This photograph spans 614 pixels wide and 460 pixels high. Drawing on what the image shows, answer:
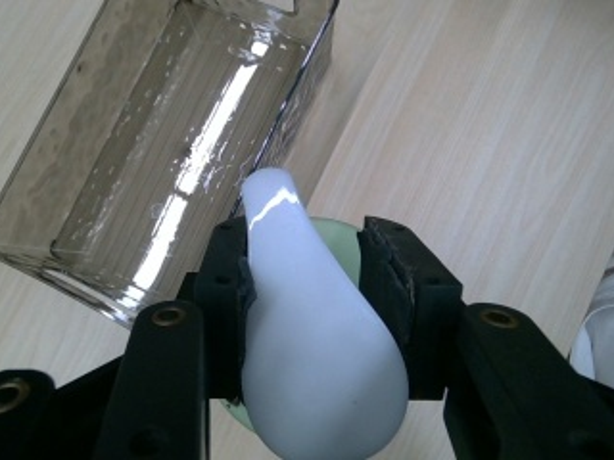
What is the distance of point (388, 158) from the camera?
34.3 centimetres

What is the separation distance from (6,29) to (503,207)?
1.537 ft

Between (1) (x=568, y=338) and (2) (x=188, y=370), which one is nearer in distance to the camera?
(2) (x=188, y=370)

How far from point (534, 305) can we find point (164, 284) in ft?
0.946

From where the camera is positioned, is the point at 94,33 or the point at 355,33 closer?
the point at 94,33

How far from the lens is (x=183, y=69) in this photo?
1.169 ft

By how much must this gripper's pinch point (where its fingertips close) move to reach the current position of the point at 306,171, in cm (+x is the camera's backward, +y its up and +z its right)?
(-22.9, 5.5, -0.2)

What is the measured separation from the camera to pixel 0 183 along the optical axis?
34.7cm

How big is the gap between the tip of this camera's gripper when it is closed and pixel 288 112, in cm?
19.2

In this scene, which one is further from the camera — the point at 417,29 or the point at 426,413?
the point at 417,29

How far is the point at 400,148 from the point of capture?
34.4 centimetres

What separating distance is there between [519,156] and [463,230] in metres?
0.075

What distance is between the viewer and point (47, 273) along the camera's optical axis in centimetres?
27.7

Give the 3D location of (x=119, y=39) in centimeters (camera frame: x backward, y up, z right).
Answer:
(-31.1, 14.9, -14.6)

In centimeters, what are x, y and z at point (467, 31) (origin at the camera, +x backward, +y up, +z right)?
(-35.7, 16.5, 13.2)

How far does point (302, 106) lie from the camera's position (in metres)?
0.318

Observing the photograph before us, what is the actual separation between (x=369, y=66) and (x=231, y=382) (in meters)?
0.327

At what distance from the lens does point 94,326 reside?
0.329 metres

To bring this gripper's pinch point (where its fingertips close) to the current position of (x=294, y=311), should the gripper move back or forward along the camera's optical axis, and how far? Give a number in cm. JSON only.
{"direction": "back", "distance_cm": 2.9}

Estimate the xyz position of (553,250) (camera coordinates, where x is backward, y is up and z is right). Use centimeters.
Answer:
(-33.2, -1.5, 18.7)

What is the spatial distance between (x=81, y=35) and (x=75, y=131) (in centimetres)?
12.2

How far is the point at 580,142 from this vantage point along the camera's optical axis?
0.343 metres

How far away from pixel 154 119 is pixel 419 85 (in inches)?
8.87

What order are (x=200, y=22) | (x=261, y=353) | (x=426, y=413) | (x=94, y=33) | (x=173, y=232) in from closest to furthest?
(x=261, y=353)
(x=94, y=33)
(x=426, y=413)
(x=173, y=232)
(x=200, y=22)

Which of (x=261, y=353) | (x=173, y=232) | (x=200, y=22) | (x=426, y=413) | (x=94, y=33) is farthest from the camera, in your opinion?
(x=200, y=22)

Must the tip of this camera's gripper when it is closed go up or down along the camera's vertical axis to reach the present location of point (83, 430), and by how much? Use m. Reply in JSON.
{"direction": "down", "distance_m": 0.023}

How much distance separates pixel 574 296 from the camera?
327mm
